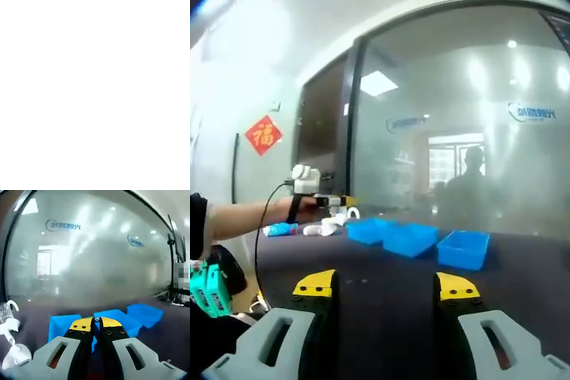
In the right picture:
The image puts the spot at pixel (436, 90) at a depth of 704 mm.
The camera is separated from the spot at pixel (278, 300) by 201 mm.
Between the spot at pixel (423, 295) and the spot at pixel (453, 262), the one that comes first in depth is the spot at pixel (423, 295).
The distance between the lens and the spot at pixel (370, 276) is 324 mm.
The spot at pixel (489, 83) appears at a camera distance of 534 mm.
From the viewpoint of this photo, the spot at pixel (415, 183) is 807 mm away.
